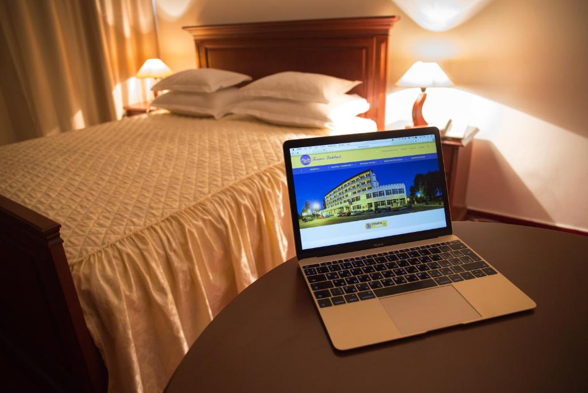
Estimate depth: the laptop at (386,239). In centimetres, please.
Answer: 89.0 cm.
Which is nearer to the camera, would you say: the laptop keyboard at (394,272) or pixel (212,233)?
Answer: The laptop keyboard at (394,272).
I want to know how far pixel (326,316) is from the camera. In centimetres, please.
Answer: 75.7 cm.
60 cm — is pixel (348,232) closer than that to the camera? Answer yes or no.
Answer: No.
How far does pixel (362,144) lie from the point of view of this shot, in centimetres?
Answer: 90.5 cm.
